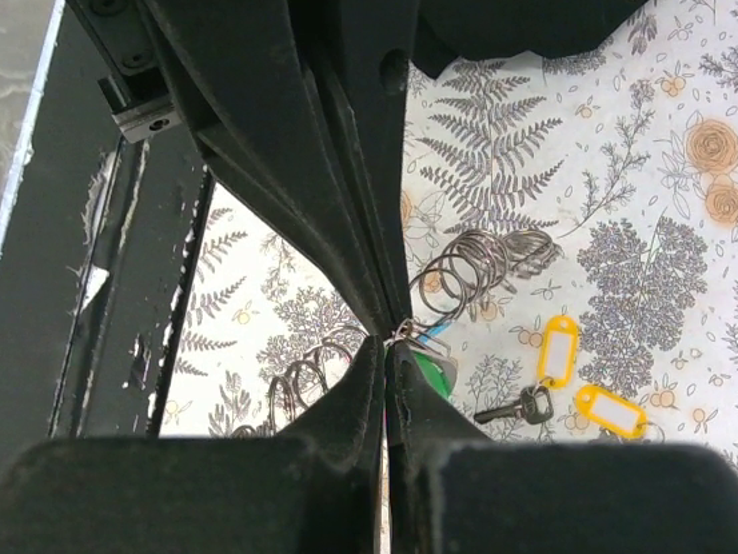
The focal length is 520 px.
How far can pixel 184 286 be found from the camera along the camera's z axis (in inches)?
13.79

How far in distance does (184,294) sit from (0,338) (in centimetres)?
12.0

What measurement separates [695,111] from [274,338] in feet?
1.09

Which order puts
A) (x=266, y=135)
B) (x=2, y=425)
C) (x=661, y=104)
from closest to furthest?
1. (x=266, y=135)
2. (x=2, y=425)
3. (x=661, y=104)

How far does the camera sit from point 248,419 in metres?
0.34

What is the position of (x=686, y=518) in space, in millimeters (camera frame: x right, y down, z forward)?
(19, 14, 30)

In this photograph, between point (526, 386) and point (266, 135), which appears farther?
point (526, 386)

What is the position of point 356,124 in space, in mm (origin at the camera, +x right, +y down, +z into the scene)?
(-3, -33, 114)

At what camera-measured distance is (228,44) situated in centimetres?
8.7

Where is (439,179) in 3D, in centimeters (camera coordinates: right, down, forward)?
(4.8, -6.6, 35.6)

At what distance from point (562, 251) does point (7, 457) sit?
38.3 centimetres

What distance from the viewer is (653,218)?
0.35 metres

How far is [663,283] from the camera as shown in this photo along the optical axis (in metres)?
0.35

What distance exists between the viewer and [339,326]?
0.34 m

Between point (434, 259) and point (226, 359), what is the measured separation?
15.2cm

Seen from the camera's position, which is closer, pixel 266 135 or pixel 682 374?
pixel 266 135

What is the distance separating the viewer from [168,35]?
0.08 metres

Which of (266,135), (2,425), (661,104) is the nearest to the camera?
(266,135)

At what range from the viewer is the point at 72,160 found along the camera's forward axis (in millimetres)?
356

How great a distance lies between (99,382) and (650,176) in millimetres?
395

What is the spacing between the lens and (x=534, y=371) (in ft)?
1.11

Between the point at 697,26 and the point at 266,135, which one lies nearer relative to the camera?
the point at 266,135

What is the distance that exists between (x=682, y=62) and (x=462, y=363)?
268mm
